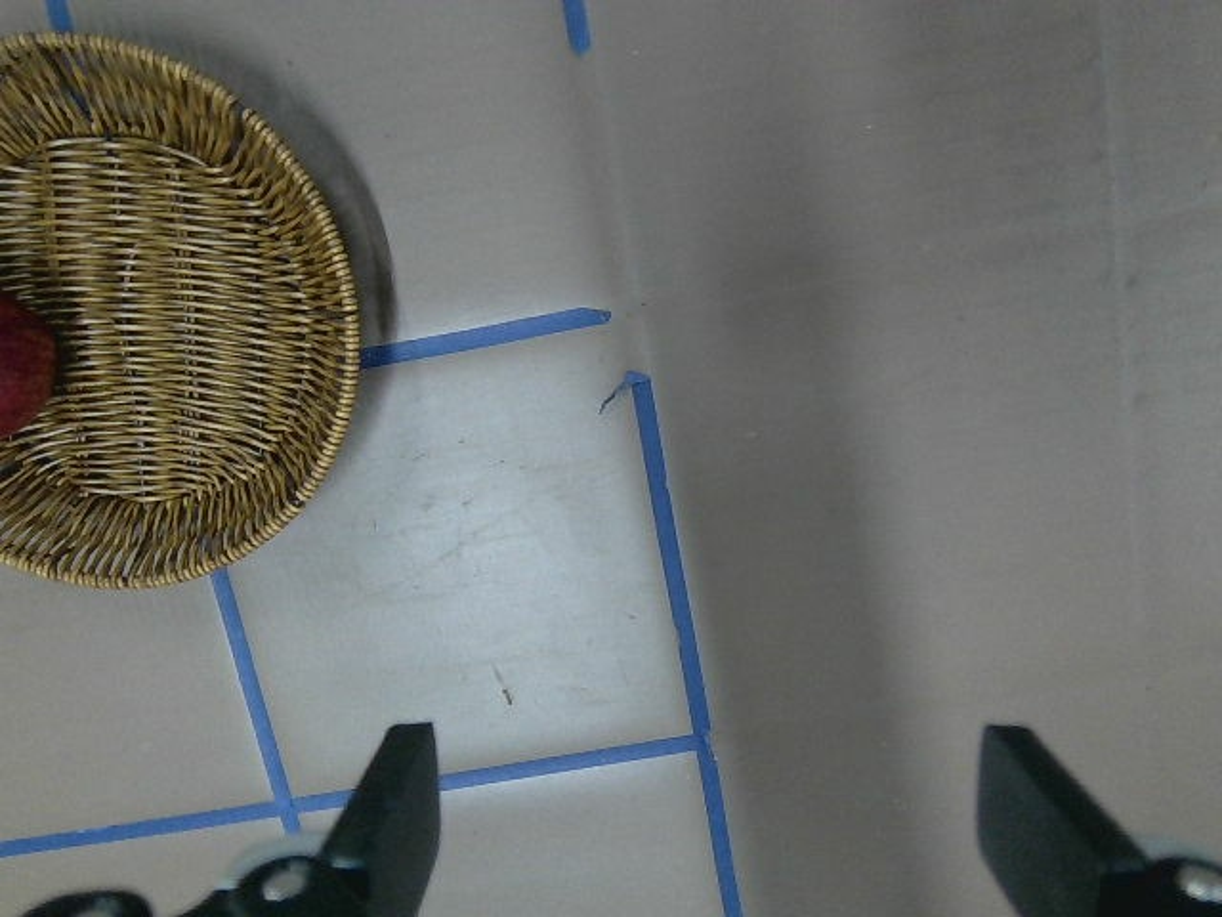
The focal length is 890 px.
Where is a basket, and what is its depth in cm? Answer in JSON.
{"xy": [174, 306], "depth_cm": 43.7}
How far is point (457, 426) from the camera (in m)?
0.45
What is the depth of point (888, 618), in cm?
47.0
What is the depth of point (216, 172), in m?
0.42
